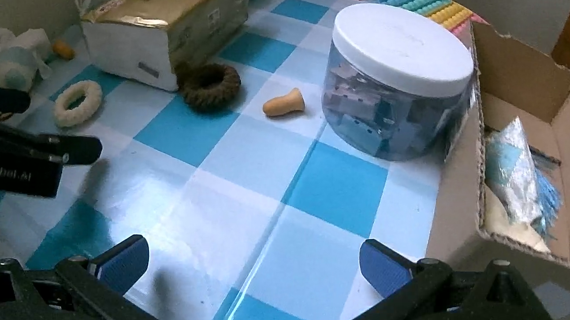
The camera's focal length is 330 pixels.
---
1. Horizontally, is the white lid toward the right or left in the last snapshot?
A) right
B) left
A
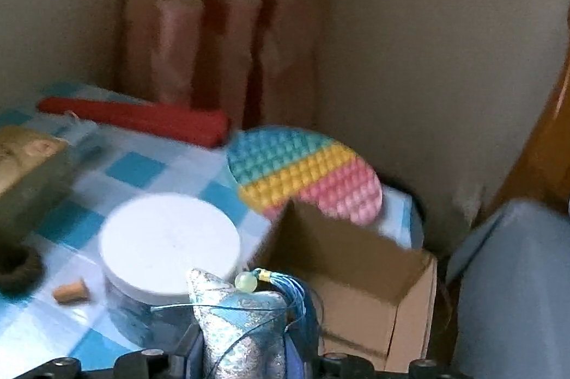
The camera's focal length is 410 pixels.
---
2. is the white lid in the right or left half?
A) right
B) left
B
